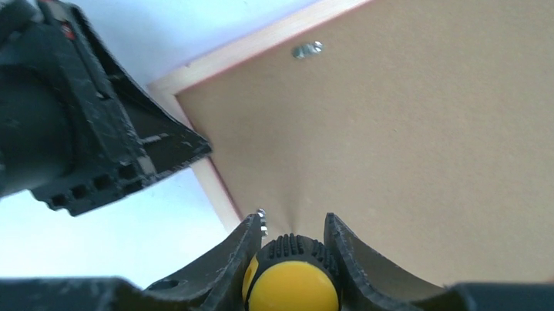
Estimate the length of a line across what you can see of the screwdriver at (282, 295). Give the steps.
Actual size ≈ 2.7 cm
Opposite edges: (246, 302), (340, 286)
Size in the image = sqrt((340 - 246)^2 + (302 - 286)^2) = 95 px
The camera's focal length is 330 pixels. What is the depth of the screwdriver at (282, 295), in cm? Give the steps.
Distance from the camera = focal length * actual size / size in the image = 330 * 2.7 / 95 = 9.4 cm
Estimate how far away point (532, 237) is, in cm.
30.3
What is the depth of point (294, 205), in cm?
27.6
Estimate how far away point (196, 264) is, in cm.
8.9
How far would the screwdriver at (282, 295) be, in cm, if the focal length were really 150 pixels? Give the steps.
Distance from the camera = focal length * actual size / size in the image = 150 * 2.7 / 95 = 4.3 cm
